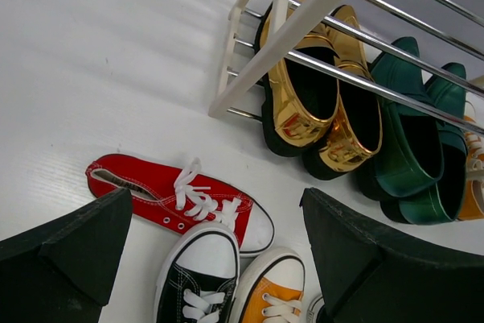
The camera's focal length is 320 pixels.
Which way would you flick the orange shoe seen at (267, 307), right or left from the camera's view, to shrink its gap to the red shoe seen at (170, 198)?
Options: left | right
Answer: left
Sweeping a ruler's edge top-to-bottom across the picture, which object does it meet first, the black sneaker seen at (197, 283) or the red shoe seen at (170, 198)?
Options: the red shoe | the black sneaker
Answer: the red shoe
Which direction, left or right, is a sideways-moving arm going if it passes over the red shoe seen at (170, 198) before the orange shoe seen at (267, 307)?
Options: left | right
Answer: right
